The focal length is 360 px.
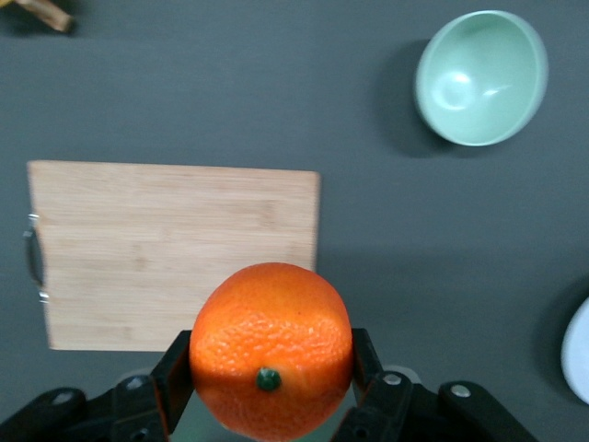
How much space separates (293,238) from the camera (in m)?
0.439

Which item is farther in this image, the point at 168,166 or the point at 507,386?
the point at 507,386

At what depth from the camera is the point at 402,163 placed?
442 mm

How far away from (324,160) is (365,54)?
131 mm

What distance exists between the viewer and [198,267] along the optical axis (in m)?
0.441

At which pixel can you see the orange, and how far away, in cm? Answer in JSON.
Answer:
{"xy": [271, 337], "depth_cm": 12.2}

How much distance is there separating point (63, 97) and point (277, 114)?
0.801 ft

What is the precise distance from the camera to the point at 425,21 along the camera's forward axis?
410 mm

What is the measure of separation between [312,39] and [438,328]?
1.339ft

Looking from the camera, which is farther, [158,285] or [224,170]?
[158,285]

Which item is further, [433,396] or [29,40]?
[29,40]

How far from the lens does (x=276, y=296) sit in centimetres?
13.1

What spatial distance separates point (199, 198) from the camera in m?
0.422

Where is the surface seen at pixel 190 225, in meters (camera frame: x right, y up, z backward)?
(-0.129, 0.000, -0.428)

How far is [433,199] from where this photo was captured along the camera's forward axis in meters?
0.454

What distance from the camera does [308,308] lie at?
0.130 m

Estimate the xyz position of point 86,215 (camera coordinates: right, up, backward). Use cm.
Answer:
(-24.9, 1.1, -42.0)

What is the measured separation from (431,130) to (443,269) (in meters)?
0.182
